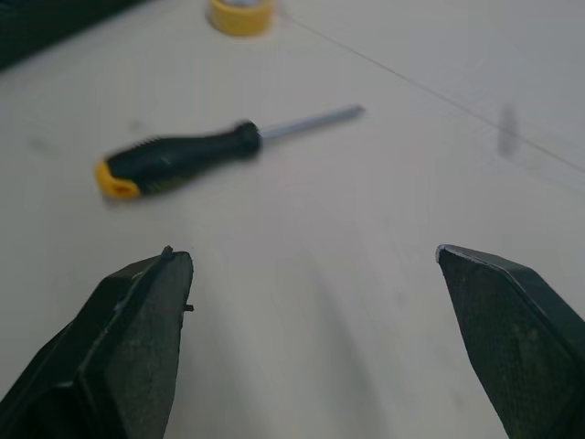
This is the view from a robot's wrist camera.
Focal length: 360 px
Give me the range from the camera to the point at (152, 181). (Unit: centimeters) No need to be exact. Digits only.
18
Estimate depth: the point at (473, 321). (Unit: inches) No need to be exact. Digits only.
3
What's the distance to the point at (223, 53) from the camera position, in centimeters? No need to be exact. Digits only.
23
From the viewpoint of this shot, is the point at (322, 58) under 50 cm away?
yes
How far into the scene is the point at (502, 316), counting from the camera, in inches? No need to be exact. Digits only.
3
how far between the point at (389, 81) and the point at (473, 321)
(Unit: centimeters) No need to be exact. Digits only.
19
